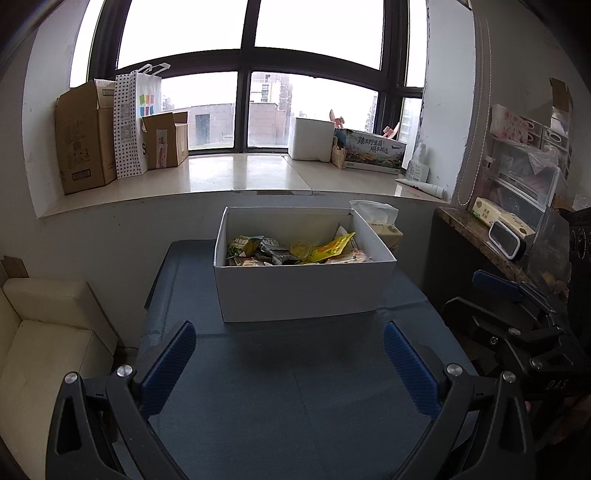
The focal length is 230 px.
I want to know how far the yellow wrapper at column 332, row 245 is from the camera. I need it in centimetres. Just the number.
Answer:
45.0
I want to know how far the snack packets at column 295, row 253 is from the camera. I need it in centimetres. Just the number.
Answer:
48.7
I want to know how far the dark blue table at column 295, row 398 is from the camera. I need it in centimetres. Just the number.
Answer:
26.5
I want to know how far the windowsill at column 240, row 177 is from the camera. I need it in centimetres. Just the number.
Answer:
61.3
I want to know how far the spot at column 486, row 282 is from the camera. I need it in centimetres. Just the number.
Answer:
15.9
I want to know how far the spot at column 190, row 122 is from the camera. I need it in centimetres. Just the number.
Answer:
84.0
